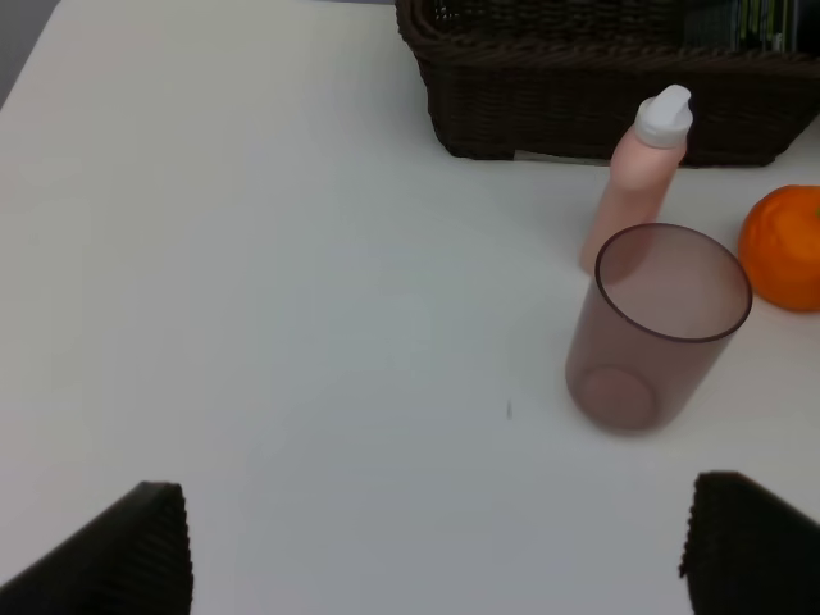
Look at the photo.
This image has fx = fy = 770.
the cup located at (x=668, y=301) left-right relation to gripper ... right
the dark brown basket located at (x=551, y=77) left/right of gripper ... right
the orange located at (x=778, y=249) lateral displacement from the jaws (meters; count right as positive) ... +0.199
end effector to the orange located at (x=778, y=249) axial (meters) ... 0.311
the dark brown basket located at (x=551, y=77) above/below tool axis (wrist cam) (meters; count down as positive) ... -0.023
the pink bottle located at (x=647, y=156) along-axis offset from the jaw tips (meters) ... 0.300
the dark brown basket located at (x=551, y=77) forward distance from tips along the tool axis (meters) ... 0.371
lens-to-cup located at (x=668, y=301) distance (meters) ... 0.380
